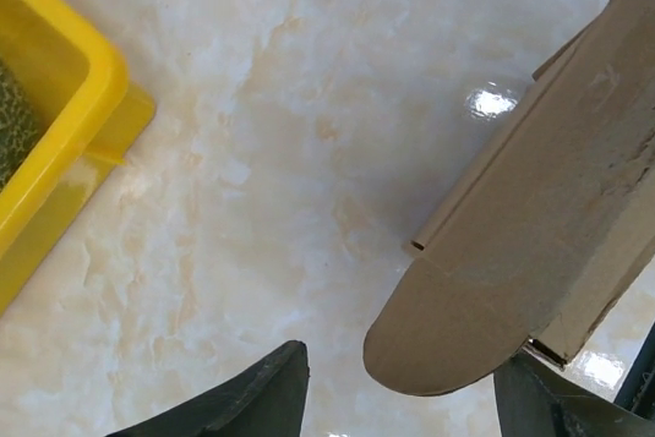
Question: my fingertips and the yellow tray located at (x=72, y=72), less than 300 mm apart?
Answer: Yes.

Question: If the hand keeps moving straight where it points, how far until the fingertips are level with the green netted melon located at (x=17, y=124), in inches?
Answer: Still 4.8 in.

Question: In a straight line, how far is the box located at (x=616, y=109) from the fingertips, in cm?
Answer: About 9.3 cm.

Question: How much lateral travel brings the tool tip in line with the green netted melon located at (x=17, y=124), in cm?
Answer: Roughly 18.1 cm left.

